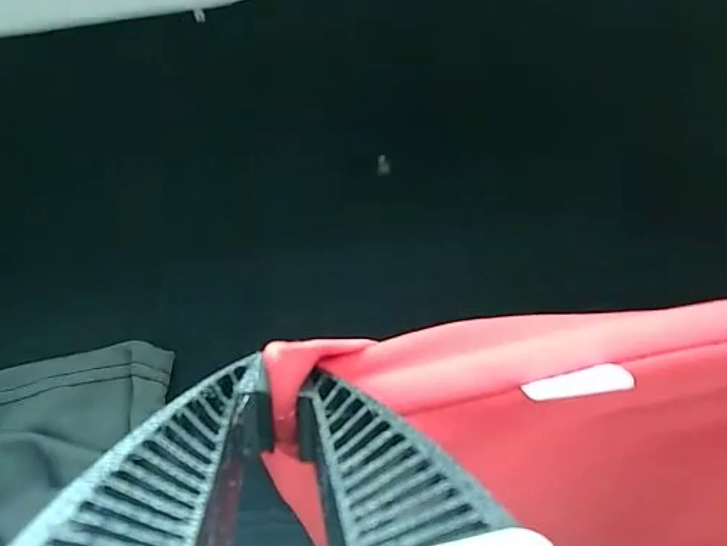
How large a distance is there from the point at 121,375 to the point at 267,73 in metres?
0.20

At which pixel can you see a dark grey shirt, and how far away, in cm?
(17, 415), 33.7 cm

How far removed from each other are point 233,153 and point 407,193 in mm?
106

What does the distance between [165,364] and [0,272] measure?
123 mm

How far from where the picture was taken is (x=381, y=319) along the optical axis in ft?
1.10

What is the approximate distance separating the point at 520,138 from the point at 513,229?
2.10 inches

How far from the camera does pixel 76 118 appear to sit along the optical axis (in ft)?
1.32

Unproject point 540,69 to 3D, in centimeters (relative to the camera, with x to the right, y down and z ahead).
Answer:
(9.9, -11.4, 37.0)

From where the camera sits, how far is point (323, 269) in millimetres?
348

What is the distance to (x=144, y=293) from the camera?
14.05 inches

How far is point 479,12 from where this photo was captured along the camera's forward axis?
388 millimetres

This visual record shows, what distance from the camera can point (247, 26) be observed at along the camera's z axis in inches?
16.06

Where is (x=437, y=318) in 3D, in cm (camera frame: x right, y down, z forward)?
(3.7, 2.3, 33.1)

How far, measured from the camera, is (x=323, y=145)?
0.37 m

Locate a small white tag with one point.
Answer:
(576, 382)

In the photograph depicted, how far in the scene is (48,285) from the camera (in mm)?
367
